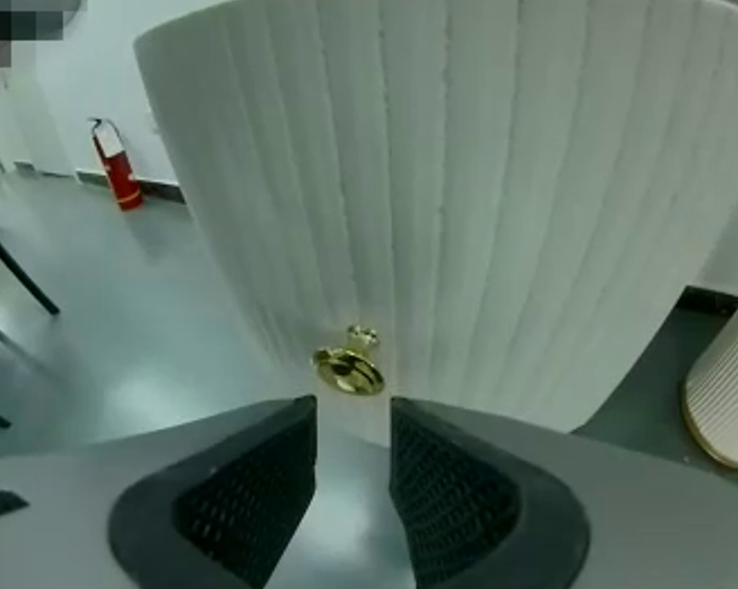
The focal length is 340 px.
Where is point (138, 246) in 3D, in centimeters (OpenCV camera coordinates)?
(-93.5, -17.1, 121.0)

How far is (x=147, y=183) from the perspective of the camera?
145.6 cm

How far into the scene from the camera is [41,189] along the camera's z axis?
5.902ft

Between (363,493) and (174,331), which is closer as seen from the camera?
(363,493)

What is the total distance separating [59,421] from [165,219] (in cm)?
94.8

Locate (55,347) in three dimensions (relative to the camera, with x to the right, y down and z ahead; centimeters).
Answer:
(-97.6, 20.4, 84.7)

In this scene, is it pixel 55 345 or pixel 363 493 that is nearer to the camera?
pixel 363 493

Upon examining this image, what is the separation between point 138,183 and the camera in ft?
4.865

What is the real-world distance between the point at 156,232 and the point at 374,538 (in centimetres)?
133.7

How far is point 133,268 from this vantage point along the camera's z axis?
3.621 ft

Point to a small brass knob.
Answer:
[352,372]

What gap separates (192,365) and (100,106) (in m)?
1.445

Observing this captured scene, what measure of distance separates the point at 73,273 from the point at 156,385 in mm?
791

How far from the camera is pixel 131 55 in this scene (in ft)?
3.122

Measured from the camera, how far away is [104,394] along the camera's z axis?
29.43 inches

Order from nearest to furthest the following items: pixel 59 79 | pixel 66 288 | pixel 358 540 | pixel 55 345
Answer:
pixel 358 540 < pixel 55 345 < pixel 66 288 < pixel 59 79

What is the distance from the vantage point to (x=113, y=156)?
1.256 meters

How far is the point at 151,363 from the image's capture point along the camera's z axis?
82.0 centimetres
